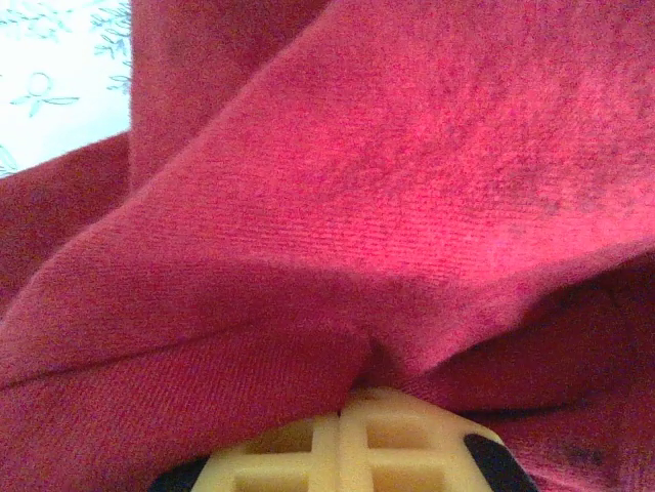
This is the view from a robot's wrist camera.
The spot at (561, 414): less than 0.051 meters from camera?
no
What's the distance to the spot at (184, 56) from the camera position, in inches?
4 inches
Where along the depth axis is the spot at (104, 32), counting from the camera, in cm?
14 centimeters
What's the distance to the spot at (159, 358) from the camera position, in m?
0.06 meters
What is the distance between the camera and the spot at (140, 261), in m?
0.06 meters
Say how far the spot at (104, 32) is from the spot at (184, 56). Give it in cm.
7 centimeters
